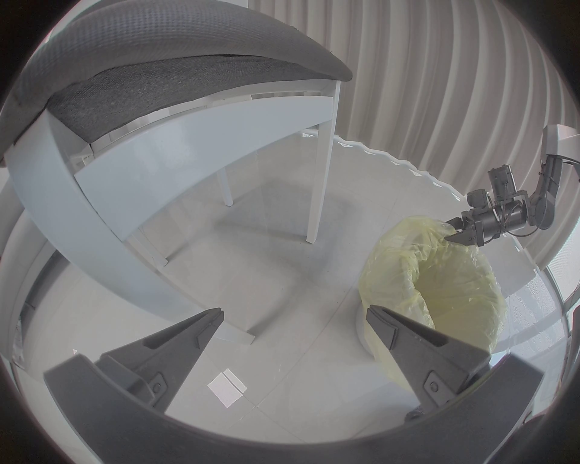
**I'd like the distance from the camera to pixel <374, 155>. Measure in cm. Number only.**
106.8

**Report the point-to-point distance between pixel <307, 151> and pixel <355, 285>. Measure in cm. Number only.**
96.0

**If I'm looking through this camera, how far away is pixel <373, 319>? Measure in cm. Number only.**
8.3

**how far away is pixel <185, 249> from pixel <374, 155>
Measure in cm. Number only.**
135.2

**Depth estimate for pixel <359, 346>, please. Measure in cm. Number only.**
29.7

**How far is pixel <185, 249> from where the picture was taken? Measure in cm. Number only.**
46.4

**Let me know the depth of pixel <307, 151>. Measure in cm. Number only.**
103.1

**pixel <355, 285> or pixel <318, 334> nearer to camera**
pixel <318, 334>

